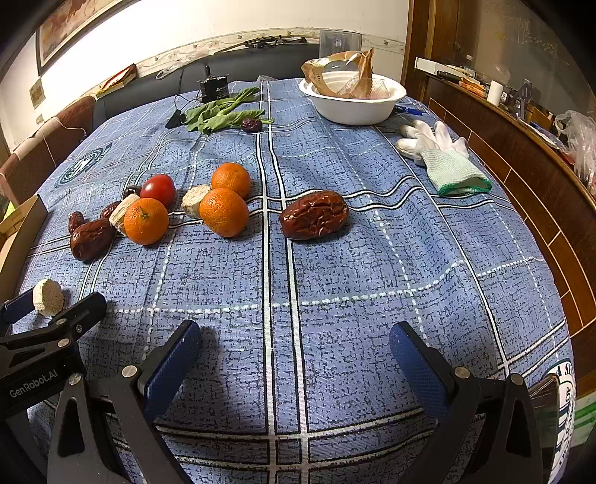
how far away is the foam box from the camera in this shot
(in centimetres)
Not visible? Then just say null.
null

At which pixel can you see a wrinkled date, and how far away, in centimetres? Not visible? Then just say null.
column 315, row 220, 13.9 centimetres

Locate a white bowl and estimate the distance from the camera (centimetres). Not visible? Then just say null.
column 352, row 104, 22.1 centimetres

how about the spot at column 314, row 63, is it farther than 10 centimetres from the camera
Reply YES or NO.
YES

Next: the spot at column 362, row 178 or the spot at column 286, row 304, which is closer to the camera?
the spot at column 286, row 304

